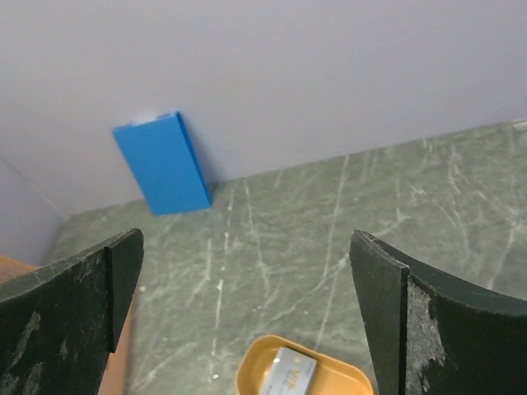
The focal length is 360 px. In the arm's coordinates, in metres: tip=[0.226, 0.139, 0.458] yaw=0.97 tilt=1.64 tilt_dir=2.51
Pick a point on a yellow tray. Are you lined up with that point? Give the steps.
Yellow tray: at (338, 378)
Going straight down, the gripper lands: below the image
Error right in the image ≈ -0.036 m
Error up in the image ≈ 0.079 m
Image right, in the arm's axes = (cos(yaw), sin(yaw)) = (cos(0.97), sin(0.97)) = (0.565, 0.825)
Image up, in the arm's axes = (-sin(yaw), cos(yaw)) = (-0.825, 0.565)
Move = error right × image right + error up × image up = -0.036 × (0.565, 0.825) + 0.079 × (-0.825, 0.565) = (-0.086, 0.015) m
Target = tip + move = (0.226, 0.139) + (-0.086, 0.015) = (0.140, 0.154) m
Distance to move = √((-0.086)² + 0.015²) = 0.087 m
Lined up (within 0.02 m)? 0.087 ≥ 0.02, so no
